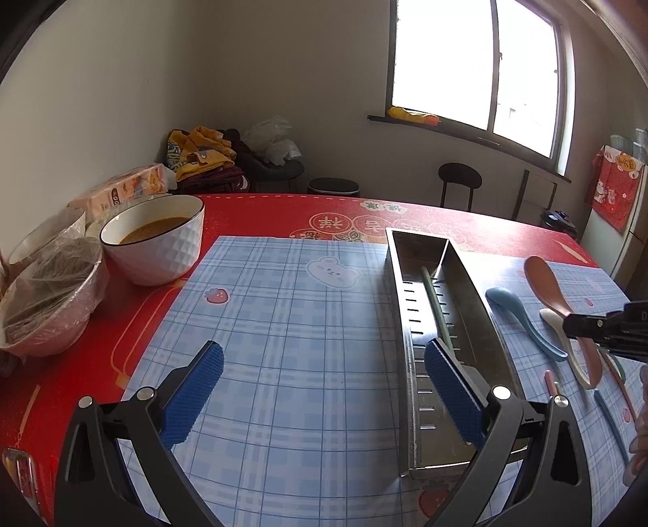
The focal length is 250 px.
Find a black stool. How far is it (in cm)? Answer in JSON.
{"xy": [322, 185], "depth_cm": 106.3}
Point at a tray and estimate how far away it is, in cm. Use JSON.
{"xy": [433, 450], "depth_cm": 12.8}
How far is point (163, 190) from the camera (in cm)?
53.2
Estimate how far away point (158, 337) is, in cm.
19.7
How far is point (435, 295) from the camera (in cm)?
26.2
